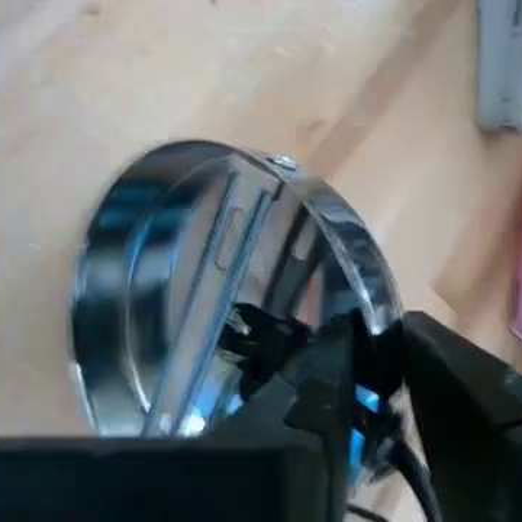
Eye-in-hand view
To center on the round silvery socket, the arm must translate left.
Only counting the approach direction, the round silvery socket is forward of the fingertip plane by 0.04 m.
